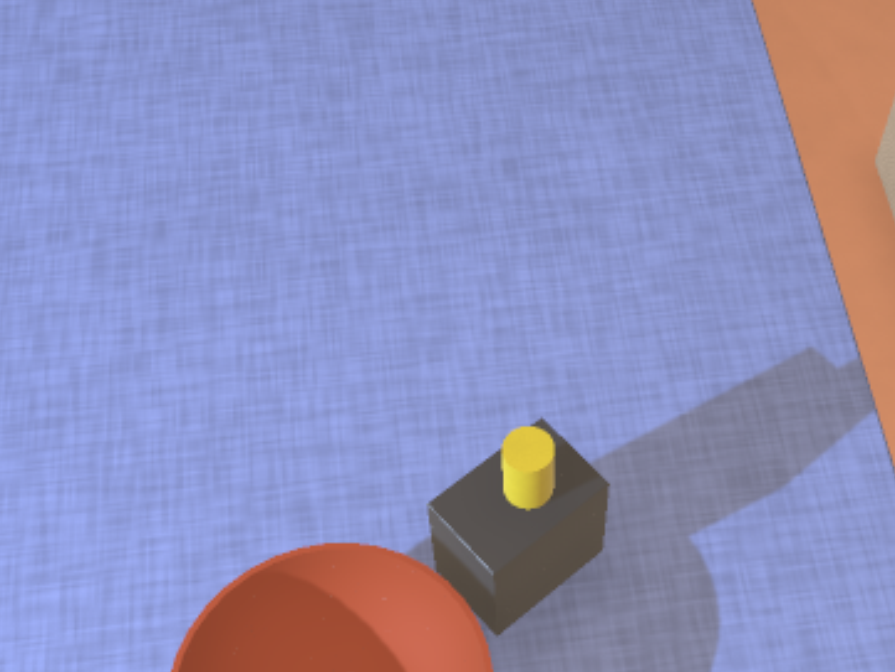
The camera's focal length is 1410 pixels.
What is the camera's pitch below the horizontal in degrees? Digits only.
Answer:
56
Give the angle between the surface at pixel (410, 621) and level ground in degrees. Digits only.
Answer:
52
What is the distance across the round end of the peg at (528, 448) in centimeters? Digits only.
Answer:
2.2
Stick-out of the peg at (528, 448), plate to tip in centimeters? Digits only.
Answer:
3.4
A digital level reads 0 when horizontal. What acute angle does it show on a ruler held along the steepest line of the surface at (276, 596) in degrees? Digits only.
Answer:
66
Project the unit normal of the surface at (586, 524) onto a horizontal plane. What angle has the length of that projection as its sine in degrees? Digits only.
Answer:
90
